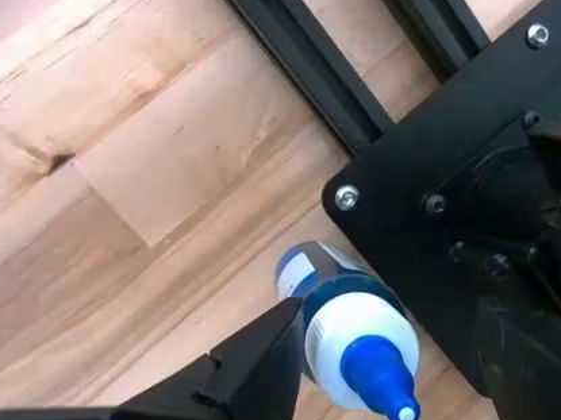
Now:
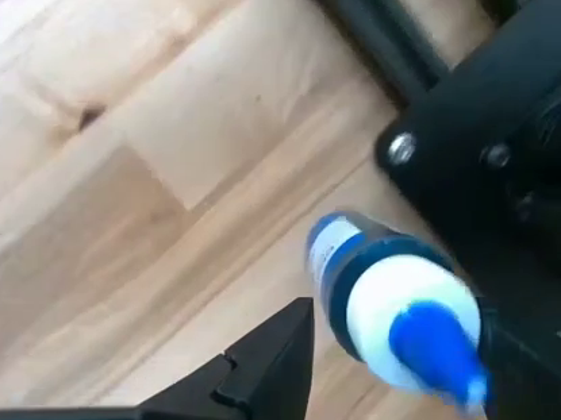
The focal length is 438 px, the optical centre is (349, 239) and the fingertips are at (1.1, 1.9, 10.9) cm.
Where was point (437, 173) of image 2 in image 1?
[379, 220]
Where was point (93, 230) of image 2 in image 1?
[59, 265]
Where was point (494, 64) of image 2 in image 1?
[432, 121]
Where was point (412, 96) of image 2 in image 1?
[358, 149]
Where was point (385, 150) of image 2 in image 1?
[332, 198]
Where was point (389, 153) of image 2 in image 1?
[336, 200]
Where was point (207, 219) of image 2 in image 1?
[168, 256]
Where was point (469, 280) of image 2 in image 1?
[412, 317]
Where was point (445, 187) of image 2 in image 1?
[387, 232]
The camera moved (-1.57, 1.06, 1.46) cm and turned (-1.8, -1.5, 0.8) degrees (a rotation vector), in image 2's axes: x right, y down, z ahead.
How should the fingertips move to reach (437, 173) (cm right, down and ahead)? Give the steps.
In image 1: (379, 220)
Lens distortion: small
With the camera's turn undone = (379, 220) rotated by (1.8, 1.5, -0.8) degrees = (390, 206)
Disparity in x = 390 - 437 = -47 px
Pixels from centre = 390 - 349 = 41 px
Depth = (focal length * move right - pixels from centre * move ahead) / disparity = (438 * (-1.57) - 41 * 1.46) / (-47) = (-687.66 - 59.86) / (-47) = -747.52 / (-47) = 15.9 cm
Right of the camera = (x - centre x) * depth / focal length = (437 - 349) * 15.9 / 438 = 3.2 cm
Down from the camera = (y - centre y) * depth / focal length = (173 - 239) * 15.9 / 438 = -2.4 cm
Offset = (right, down, depth) - fingertips = (3.2, -2.4, 15.9) - (1.1, 1.9, 10.9) = (2.1, -4.3, 5.0) cm
Would the fingertips close on that exact spot? no
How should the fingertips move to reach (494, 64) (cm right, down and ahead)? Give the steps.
In image 1: (432, 121)
Lens distortion: small
With the camera's turn undone = (432, 121) rotated by (1.8, 1.5, -0.8) degrees = (443, 104)
Disparity in x = 443 - 494 = -51 px
Pixels from centre = 443 - 349 = 94 px
Depth = (focal length * move right - pixels from centre * move ahead) / disparity = (438 * (-1.57) - 94 * 1.46) / (-51) = (-687.66 - 137.24) / (-51) = -824.9 / (-51) = 16.2 cm
Right of the camera = (x - centre x) * depth / focal length = (494 - 349) * 16.2 / 438 = 5.4 cm
Down from the camera = (y - centre y) * depth / focal length = (64 - 239) * 16.2 / 438 = -6.5 cm
Offset = (right, down, depth) - fingertips = (5.4, -6.5, 16.2) - (1.1, 1.9, 10.9) = (4.3, -8.4, 5.3) cm
Would the fingertips close on that exact spot? no
